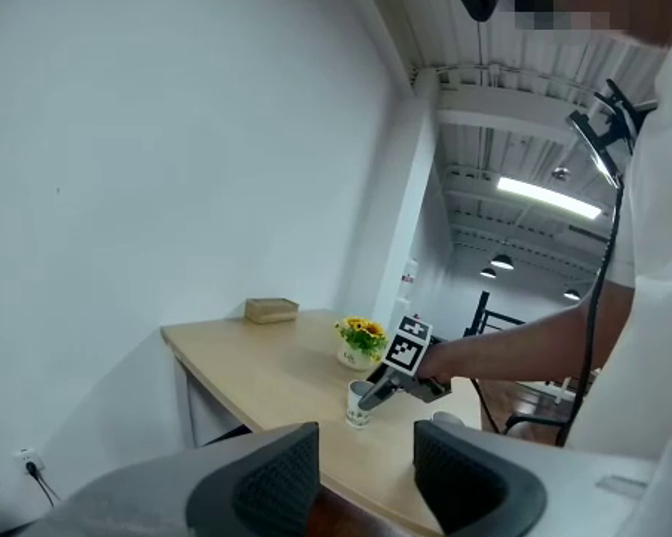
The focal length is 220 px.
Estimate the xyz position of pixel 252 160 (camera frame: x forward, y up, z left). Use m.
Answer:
(0.841, 0.424, 0.324)

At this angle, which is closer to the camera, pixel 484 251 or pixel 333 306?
pixel 333 306

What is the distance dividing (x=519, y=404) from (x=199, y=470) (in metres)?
3.401

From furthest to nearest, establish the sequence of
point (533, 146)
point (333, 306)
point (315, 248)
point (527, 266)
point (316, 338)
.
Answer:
point (527, 266) > point (533, 146) > point (333, 306) > point (315, 248) > point (316, 338)

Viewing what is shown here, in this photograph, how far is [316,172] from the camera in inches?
44.94

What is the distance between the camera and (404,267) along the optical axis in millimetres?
1910

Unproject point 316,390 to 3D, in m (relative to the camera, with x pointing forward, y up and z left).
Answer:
(0.520, -0.311, 0.054)

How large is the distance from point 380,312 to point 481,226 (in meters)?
3.879

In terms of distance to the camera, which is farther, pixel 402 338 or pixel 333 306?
pixel 333 306

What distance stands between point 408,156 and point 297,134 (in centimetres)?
94.0

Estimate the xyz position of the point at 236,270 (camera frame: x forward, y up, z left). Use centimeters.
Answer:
(89.8, -0.2, 40.8)

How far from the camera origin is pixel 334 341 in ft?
2.962

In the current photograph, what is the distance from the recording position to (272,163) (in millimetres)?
917

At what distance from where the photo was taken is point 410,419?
455 mm

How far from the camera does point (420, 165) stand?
168.8 cm

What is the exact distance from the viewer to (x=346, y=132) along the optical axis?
1.234 meters

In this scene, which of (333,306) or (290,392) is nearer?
(290,392)

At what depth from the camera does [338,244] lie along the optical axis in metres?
1.450

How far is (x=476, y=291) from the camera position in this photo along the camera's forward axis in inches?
169.13

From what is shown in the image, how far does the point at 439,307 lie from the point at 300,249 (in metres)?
4.346

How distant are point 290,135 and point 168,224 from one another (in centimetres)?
62.4

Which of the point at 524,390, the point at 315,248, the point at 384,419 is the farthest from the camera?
the point at 524,390

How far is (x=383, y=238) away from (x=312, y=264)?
1.968ft
